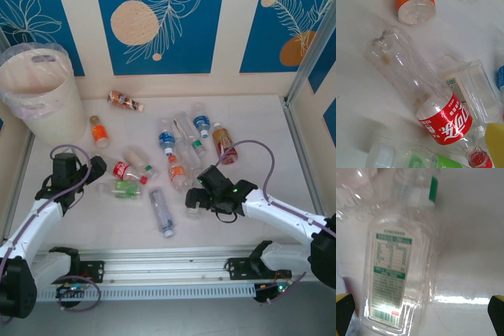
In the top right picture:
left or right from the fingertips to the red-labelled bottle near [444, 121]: Right
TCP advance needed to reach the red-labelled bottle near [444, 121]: 0.075 metres
